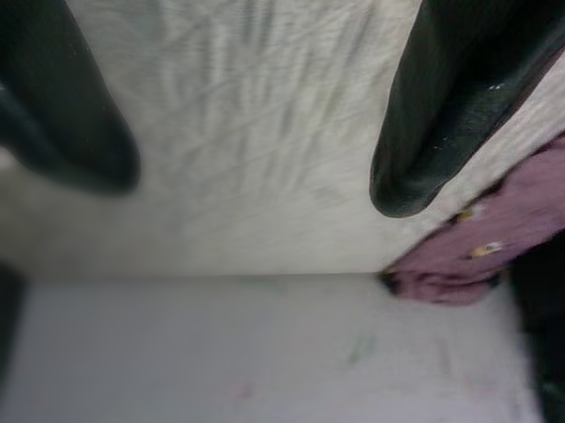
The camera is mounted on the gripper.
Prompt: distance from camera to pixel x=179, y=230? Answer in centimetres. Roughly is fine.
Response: 100 cm.

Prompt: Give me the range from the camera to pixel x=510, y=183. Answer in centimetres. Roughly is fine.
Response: 93 cm.

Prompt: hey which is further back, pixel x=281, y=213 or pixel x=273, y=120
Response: Pixel x=281, y=213.

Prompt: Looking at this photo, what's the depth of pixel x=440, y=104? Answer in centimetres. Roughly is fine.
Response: 6 cm.

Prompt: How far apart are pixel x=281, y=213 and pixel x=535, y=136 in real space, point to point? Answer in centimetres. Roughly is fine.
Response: 59 cm.

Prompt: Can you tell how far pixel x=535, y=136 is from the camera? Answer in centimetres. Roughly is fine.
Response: 81 cm.

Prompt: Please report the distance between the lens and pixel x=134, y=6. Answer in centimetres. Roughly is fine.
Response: 47 cm.

